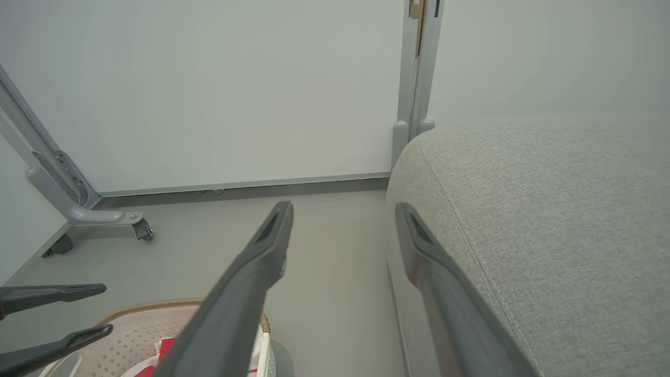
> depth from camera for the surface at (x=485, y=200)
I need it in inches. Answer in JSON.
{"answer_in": 10.2}
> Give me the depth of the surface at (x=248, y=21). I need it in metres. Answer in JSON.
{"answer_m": 0.535}
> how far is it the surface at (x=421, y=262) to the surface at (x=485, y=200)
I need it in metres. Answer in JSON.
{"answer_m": 0.219}
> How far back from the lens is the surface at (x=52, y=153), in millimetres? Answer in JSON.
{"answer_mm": 689}
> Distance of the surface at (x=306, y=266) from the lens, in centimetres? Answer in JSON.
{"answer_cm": 61.6}
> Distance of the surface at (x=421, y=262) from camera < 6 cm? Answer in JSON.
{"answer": false}
